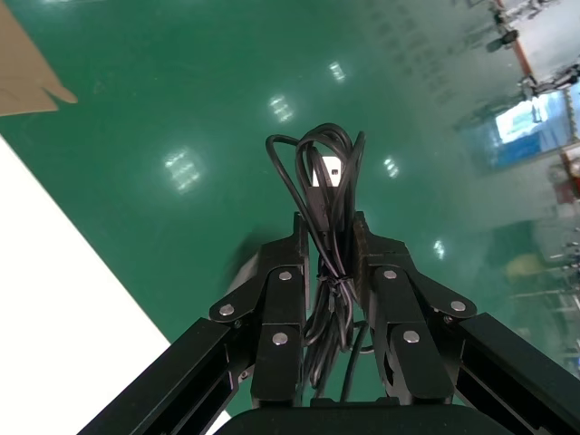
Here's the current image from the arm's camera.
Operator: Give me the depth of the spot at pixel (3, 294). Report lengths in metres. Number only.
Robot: 0.353
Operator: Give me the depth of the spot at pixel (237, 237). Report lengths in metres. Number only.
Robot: 0.617
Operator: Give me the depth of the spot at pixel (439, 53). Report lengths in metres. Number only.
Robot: 1.695
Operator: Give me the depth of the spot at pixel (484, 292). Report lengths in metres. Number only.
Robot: 1.428
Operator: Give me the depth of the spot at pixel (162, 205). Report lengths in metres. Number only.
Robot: 0.541
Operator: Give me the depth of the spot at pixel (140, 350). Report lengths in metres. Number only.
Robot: 0.438
